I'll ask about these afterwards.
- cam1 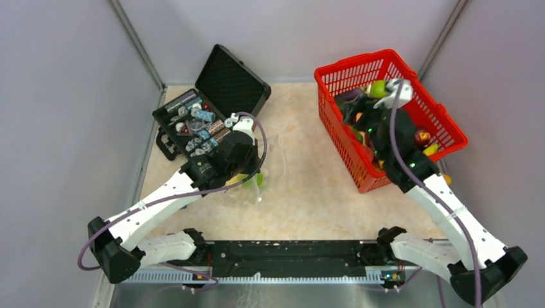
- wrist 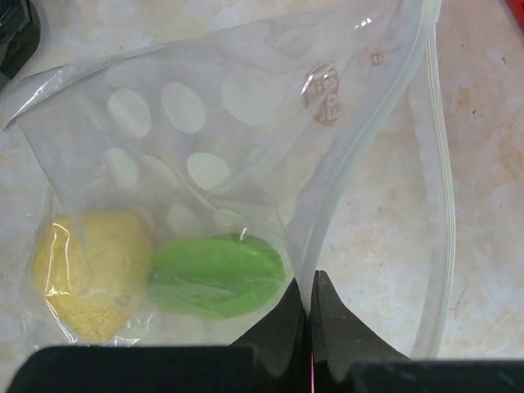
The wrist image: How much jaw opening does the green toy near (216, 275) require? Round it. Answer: 6 cm
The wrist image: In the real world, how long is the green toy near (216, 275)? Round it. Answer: 10 cm
